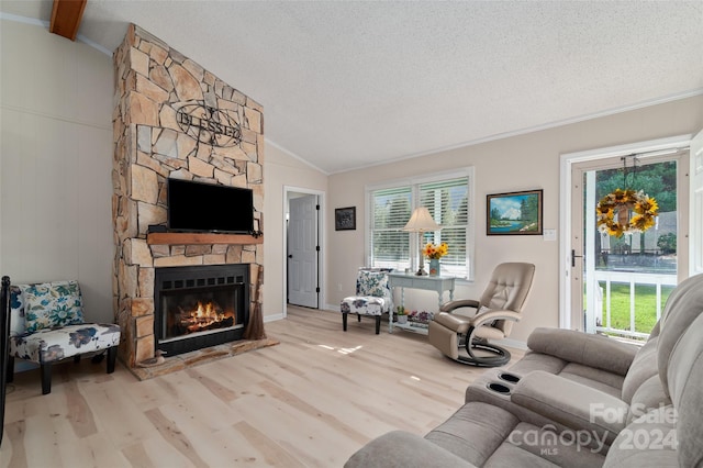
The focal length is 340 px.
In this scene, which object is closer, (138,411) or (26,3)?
(138,411)

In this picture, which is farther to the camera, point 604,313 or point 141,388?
point 604,313

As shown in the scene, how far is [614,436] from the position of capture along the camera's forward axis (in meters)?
1.20

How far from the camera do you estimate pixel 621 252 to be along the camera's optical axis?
13.3 ft

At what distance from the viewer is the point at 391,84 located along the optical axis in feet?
11.4

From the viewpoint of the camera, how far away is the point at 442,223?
480 cm

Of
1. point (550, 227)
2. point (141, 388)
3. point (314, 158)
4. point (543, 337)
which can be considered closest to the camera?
point (543, 337)

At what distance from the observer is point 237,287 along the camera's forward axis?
4.13 metres

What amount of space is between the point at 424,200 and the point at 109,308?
13.7 ft

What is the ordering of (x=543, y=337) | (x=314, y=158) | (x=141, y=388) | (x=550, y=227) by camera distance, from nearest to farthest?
(x=543, y=337) < (x=141, y=388) < (x=550, y=227) < (x=314, y=158)

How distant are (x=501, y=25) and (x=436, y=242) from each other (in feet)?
9.29

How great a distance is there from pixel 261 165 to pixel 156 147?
125 cm

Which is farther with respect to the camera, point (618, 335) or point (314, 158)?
point (314, 158)

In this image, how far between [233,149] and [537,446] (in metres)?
3.97

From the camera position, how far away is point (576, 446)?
1.23m

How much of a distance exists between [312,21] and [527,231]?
3123mm

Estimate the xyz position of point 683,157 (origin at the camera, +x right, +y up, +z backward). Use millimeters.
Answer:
(3140, 722, -3215)

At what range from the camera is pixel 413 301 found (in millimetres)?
5059

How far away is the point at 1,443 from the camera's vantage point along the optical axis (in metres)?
2.08

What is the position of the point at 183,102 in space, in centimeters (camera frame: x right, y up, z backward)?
(-182, 143, -370)

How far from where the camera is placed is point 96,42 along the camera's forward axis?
3.68 m

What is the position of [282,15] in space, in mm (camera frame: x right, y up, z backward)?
(-577, 1834, -2861)

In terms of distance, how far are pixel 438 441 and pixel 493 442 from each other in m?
0.21
